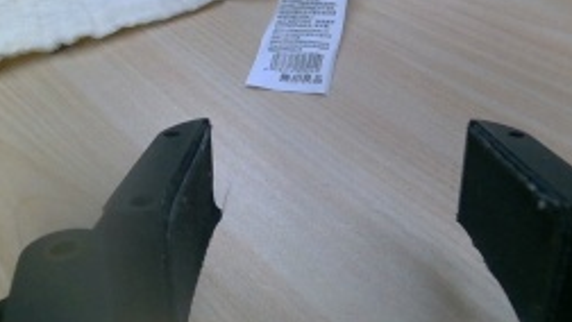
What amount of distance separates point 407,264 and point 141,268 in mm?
80

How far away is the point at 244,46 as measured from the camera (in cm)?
17.6

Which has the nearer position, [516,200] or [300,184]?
[516,200]

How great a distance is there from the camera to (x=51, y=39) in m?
0.191

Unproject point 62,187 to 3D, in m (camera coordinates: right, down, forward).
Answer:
(-0.070, 0.008, 0.156)

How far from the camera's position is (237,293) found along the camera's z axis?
13.2cm

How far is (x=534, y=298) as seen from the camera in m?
0.077

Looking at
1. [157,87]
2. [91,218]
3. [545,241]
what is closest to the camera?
[545,241]

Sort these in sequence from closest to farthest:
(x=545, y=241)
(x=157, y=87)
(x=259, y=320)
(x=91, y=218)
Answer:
(x=545, y=241)
(x=259, y=320)
(x=91, y=218)
(x=157, y=87)

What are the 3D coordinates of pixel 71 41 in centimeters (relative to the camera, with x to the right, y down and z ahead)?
(-8.3, -4.6, 19.0)

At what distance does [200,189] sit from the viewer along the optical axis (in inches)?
3.60

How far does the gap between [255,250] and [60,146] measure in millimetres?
78

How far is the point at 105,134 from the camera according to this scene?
0.539 feet

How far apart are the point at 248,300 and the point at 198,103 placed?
0.226 feet

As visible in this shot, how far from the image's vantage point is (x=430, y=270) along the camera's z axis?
0.420ft

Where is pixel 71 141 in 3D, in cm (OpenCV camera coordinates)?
(-7.1, -0.7, 16.5)

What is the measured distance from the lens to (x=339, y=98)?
15.9 centimetres

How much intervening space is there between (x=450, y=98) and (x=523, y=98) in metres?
0.022

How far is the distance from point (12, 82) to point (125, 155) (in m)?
0.062

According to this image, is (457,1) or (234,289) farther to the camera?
(457,1)

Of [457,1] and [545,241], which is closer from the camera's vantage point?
[545,241]

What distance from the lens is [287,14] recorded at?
182 mm
